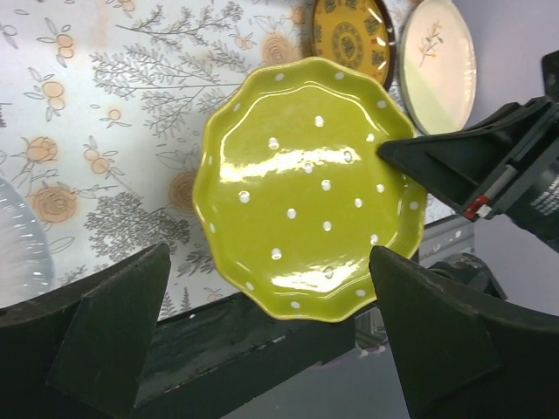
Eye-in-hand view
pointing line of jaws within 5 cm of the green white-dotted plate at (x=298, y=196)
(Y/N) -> N.
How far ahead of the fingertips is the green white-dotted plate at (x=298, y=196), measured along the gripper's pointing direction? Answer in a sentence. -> The green white-dotted plate at (x=298, y=196) lies ahead of the gripper tips, along the gripper axis, by 96 mm.
